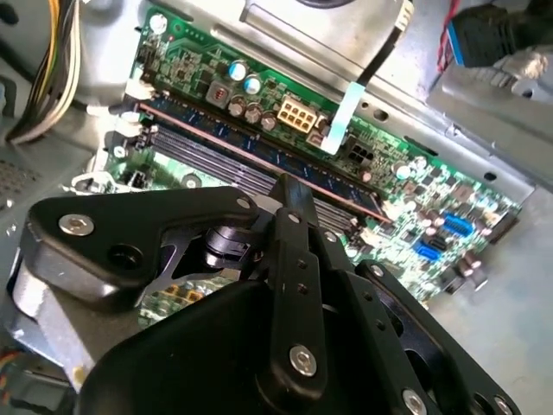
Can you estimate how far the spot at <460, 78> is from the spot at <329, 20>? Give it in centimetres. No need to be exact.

7

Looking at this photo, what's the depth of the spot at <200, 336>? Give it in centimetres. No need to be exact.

7

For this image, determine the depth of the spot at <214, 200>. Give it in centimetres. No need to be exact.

11

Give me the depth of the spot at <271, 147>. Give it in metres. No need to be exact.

0.18

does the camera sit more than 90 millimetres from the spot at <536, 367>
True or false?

True

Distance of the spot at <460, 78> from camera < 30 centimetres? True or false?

True

